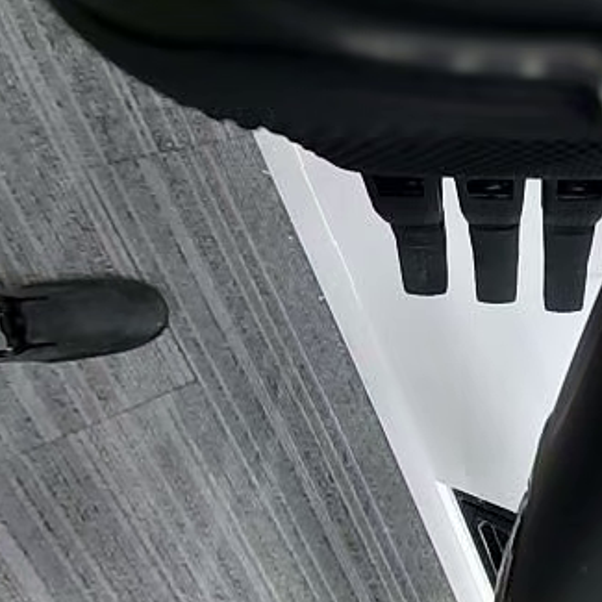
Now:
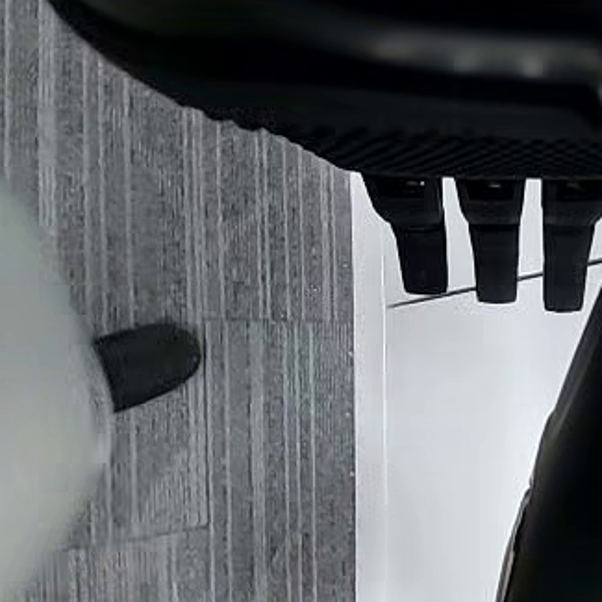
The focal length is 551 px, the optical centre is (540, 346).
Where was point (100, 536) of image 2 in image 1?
[91, 413]
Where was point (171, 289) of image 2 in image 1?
[31, 143]
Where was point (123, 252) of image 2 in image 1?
out of view
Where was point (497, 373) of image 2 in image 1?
hidden
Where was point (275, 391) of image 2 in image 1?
[202, 230]
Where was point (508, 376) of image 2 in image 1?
hidden
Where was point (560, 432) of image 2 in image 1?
on the gripper
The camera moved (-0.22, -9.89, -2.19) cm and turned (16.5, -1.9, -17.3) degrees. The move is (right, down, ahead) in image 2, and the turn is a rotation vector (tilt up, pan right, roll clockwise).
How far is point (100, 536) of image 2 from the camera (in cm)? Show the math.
In image 1: (91, 413)
Lens distortion: small
Corrected for the turn = (91, 413) rotated by (-16.5, 1.9, 17.3) degrees = (79, 436)
Disparity in y = 436 - 536 = -100 px
Pixels from centre = 436 - 346 = 90 px
Depth = (focal length × move down - pixels from centre × move ahead) / disparity = (551 × (-9.89) - 90 × (-2.19)) / (-100) = (-5449.39 - (-197.1)) / (-100) = -5252.29 / (-100) = 52.5 cm
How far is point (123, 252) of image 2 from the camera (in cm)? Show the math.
In image 1: out of view, so can't triangulate
Depth by eye ≈ 54.4 cm
